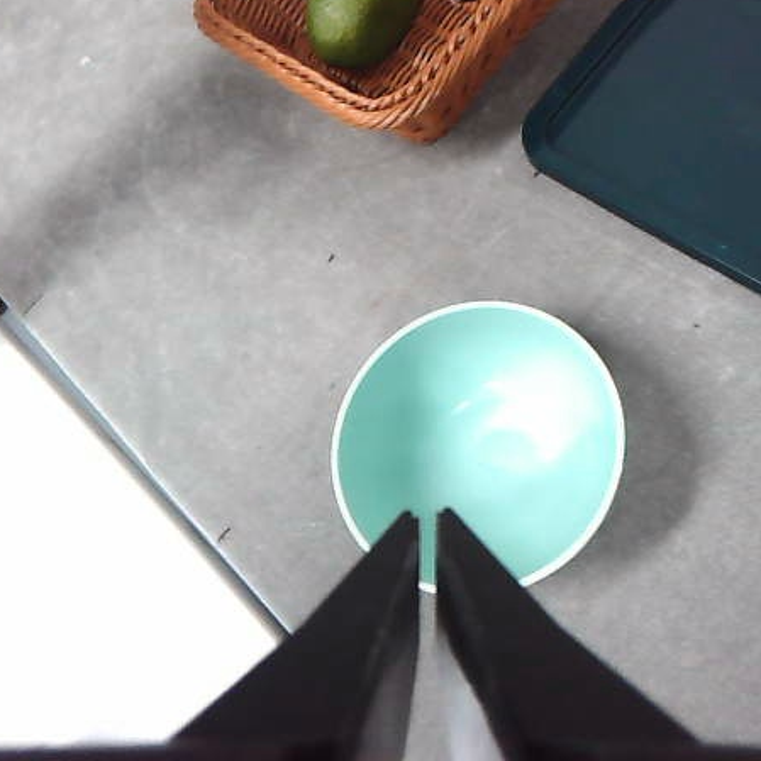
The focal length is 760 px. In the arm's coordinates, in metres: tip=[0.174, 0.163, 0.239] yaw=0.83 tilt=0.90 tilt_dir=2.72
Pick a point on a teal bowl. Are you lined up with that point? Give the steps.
Teal bowl: pixel (483, 412)
Spot straight below the gripper: (623, 658)
Error right in the image ≈ -0.051 m
Error up in the image ≈ 0.108 m
Image right, in the arm's axes = (cos(yaw), sin(yaw)) = (cos(0.83), sin(0.83)) = (0.675, 0.738)
Image up, in the arm's axes = (-sin(yaw), cos(yaw)) = (-0.738, 0.675)
Move = error right * image right + error up * image up = -0.051 * (0.675, 0.738) + 0.108 * (-0.738, 0.675) = (-0.114, 0.035) m
Target = tip + move = (0.174, 0.163) + (-0.114, 0.035) = (0.060, 0.198) m
Distance to move = sqrt((-0.114)^2 + 0.035^2) = 0.119 m
Lined up (within 0.02 m)? 0.119 >= 0.02, so no
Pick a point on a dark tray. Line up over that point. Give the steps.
Dark tray: pixel (755, 109)
Spot straight below the gripper: (623, 658)
Error right in the image ≈ 0.091 m
Error up in the image ≈ 0.244 m
Image right, in the arm's axes = (cos(yaw), sin(yaw)) = (cos(0.83), sin(0.83)) = (0.675, 0.738)
Image up, in the arm's axes = (-sin(yaw), cos(yaw)) = (-0.738, 0.675)
Move = error right * image right + error up * image up = 0.091 * (0.675, 0.738) + 0.244 * (-0.738, 0.675) = (-0.119, 0.232) m
Target = tip + move = (0.174, 0.163) + (-0.119, 0.232) = (0.055, 0.395) m
Distance to move = sqrt((-0.119)^2 + 0.232^2) = 0.261 m
Already lined up (within 0.02 m)? 0.261 >= 0.02, so no
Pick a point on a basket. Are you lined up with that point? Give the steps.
Basket: pixel (416, 92)
Spot straight below the gripper: (623, 658)
Error right in the image ≈ -0.060 m
Error up in the image ≈ 0.250 m
Image right, in the arm's axes = (cos(yaw), sin(yaw)) = (cos(0.83), sin(0.83)) = (0.675, 0.738)
Image up, in the arm's axes = (-sin(yaw), cos(yaw)) = (-0.738, 0.675)
Move = error right * image right + error up * image up = -0.060 * (0.675, 0.738) + 0.250 * (-0.738, 0.675) = (-0.225, 0.124) m
Target = tip + move = (0.174, 0.163) + (-0.225, 0.124) = (-0.051, 0.287) m
Distance to move = sqrt((-0.225)^2 + 0.124^2) = 0.257 m
Lined up (within 0.02 m)? 0.257 >= 0.02, so no
